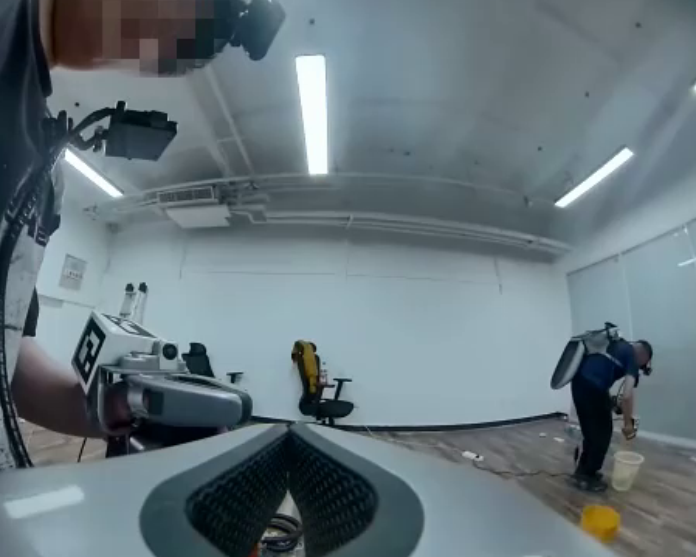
Prompt: Find the distance between the point at column 194, row 292 and the camera.
Response: 308 centimetres

Prompt: What's the depth to the point at column 352, row 225?
Response: 333 centimetres

Prompt: Is the point at column 217, row 256 more distant from the camera than 100 centimetres?
Response: yes

Prompt: How far is the point at column 134, row 247 from where the picture was taken?
Response: 315 centimetres

Prompt: how far away is the point at column 444, row 126 from the camera in this shot
Response: 274 centimetres

Prompt: What distance is there between the point at column 444, row 126 and the point at column 352, row 225?
Response: 175 centimetres

Prompt: What's the depth to the point at column 448, row 343?
Response: 331 centimetres

Prompt: What is the distance between the point at column 448, row 343 and the point at column 461, row 422, measured point to point?
Response: 117 centimetres

